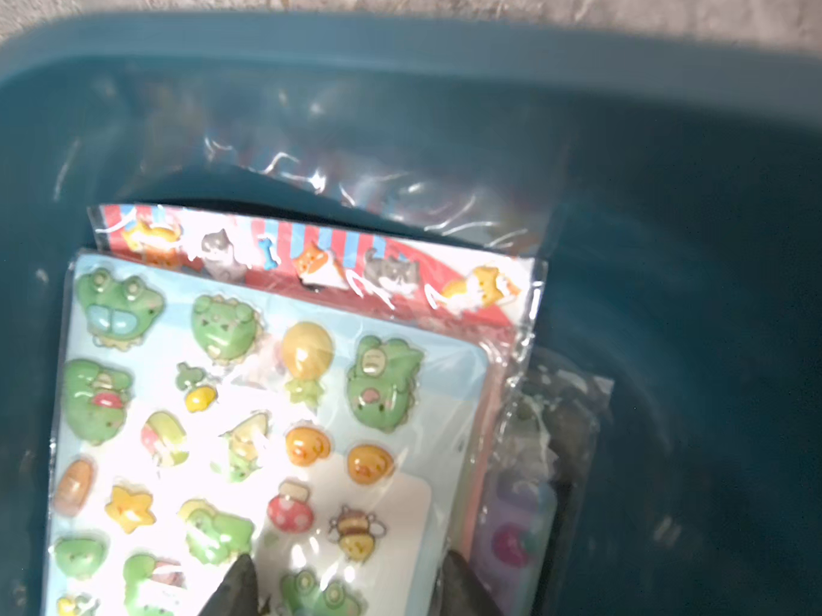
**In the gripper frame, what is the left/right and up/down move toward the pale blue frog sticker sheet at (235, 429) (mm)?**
left 28, up 31

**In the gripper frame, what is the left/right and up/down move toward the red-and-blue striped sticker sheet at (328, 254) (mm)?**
left 6, up 66

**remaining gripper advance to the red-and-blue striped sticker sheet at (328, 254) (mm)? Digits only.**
22

